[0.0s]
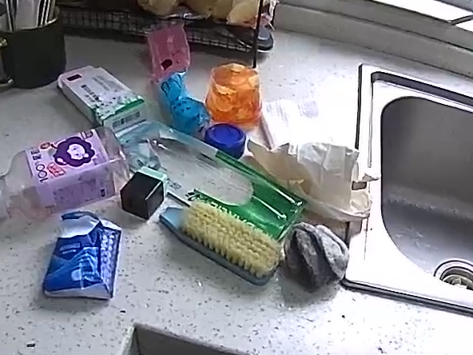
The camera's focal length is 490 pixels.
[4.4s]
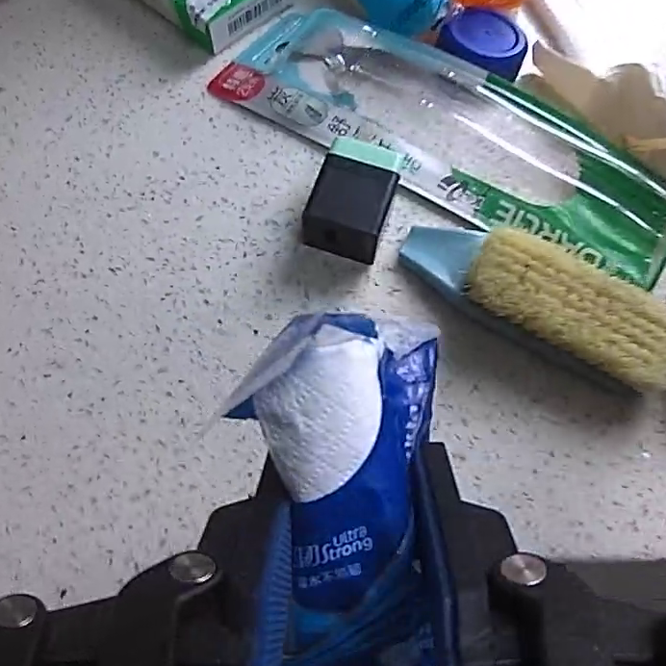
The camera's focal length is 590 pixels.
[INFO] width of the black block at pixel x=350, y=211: 1.2 inches.
